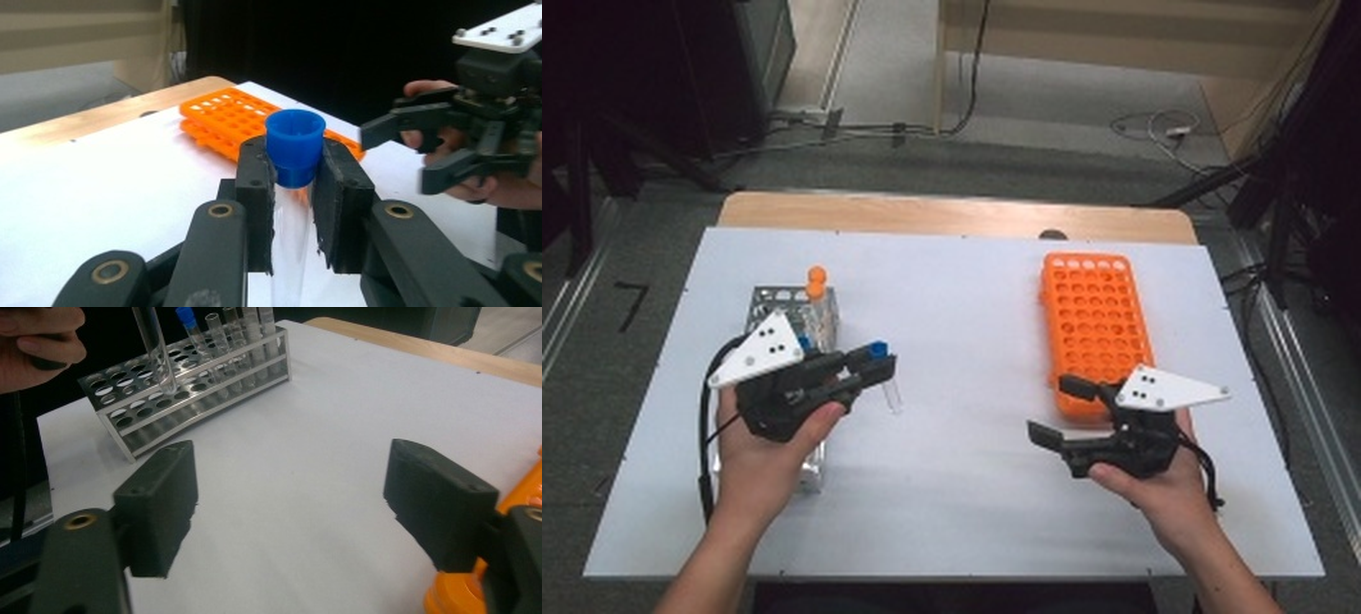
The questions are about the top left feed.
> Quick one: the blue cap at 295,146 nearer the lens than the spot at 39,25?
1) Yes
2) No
1
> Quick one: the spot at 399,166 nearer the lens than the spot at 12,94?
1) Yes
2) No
1
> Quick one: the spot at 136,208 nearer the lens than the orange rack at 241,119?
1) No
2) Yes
2
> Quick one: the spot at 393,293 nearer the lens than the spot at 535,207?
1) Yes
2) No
1
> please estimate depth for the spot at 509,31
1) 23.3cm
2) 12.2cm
1
